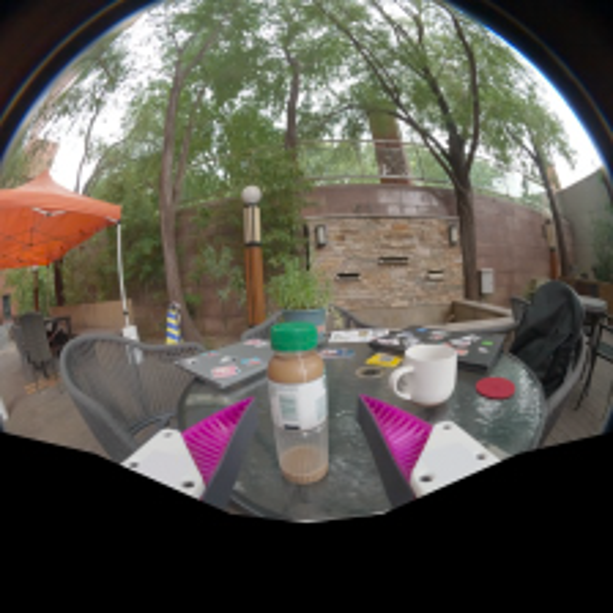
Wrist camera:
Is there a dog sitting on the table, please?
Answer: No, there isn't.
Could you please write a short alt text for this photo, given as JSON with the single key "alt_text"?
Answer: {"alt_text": "A gripper with pink-lined fingers reaches towards a bottle on a glass patio table, with a mug, trees and a wall beyond."}
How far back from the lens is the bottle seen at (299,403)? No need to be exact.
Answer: 0.2 m
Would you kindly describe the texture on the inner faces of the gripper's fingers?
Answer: The inner faces are covered in ridges.
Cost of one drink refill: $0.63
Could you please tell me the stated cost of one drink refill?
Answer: $0.63
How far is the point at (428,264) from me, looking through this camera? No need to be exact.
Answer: 3.5 m
